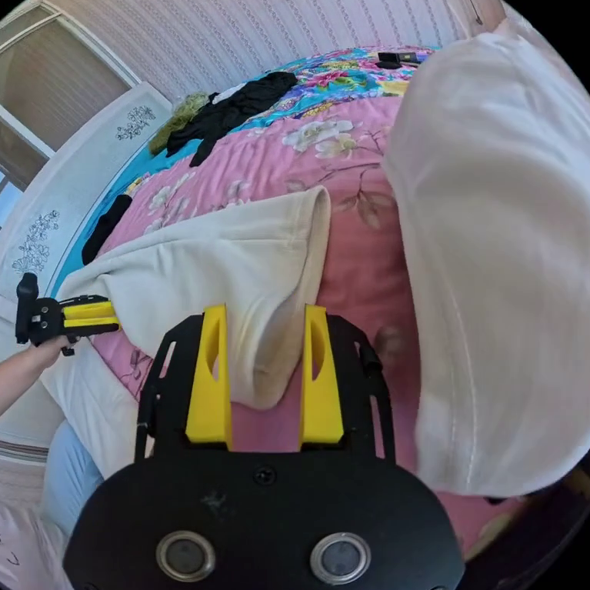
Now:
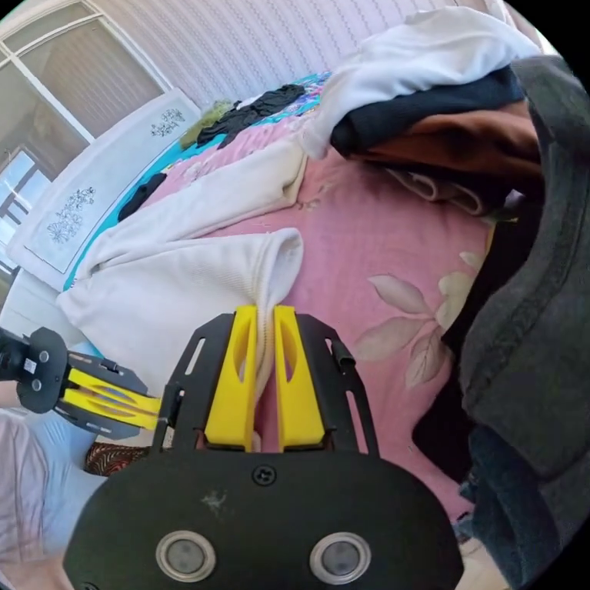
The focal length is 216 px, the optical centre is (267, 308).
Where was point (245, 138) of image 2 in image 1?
[227, 152]
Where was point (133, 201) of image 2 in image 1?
[96, 236]
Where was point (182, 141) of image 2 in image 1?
[151, 145]
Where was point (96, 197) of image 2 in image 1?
[60, 221]
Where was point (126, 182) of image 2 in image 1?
[93, 199]
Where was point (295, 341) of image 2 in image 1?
moved
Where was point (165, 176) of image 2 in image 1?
[129, 200]
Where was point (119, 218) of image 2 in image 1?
[83, 257]
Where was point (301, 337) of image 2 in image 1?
moved
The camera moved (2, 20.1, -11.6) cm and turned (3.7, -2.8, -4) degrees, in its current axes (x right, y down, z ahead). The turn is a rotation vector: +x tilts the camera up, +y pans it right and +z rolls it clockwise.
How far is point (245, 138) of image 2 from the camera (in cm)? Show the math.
In image 1: (227, 152)
Lens distortion: too large to triangulate
Depth by eye: about 53.9 cm
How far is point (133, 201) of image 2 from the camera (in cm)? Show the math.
In image 1: (96, 236)
Lens distortion: too large to triangulate
Depth by eye: about 75.8 cm
